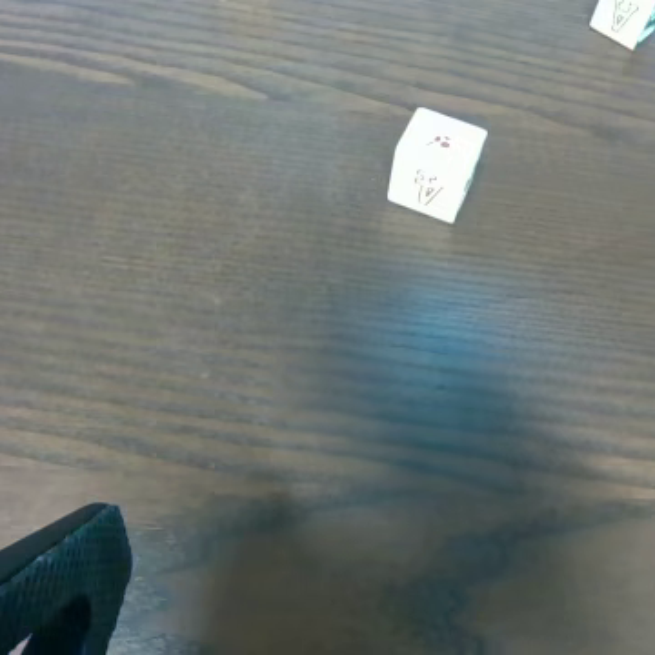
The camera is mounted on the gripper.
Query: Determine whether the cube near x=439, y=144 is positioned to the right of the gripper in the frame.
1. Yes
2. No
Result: 1.
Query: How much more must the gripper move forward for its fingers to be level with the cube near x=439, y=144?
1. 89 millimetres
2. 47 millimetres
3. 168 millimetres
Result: 3.
